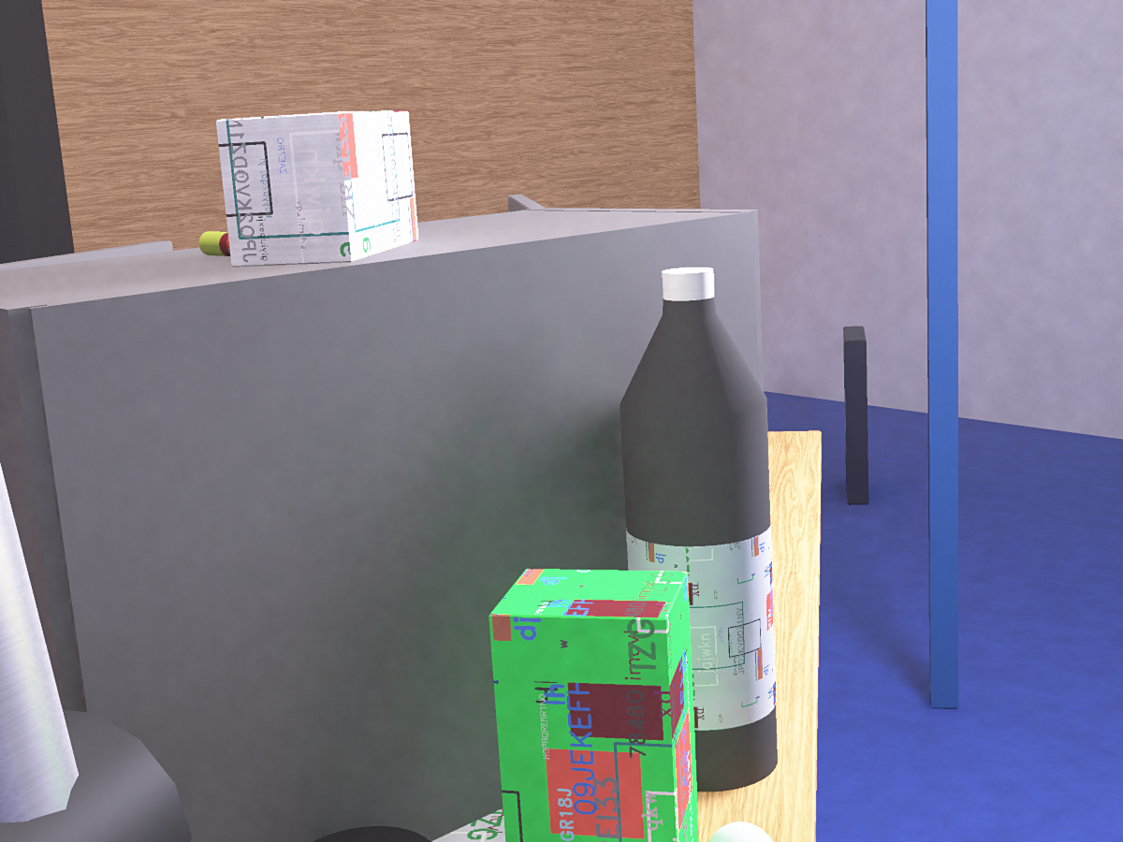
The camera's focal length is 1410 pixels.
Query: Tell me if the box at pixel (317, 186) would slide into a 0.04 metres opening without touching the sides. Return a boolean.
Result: false
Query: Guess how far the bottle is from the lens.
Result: Around 0.819 metres.
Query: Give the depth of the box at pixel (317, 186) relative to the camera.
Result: I'd say 0.746 metres.
